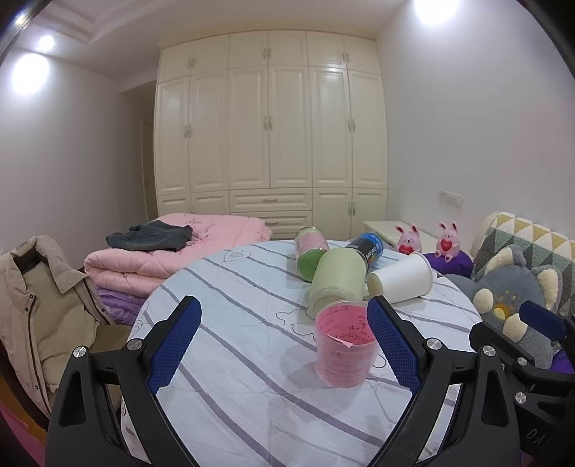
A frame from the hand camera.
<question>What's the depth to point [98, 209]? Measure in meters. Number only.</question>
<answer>2.091</answer>
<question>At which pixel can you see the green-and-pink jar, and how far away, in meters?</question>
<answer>[310, 252], 0.363 m</answer>
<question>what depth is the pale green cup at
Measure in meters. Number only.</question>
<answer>0.254</answer>
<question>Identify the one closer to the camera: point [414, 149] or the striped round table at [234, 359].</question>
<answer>striped round table at [234, 359]</answer>
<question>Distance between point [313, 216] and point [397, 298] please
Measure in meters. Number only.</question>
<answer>1.860</answer>
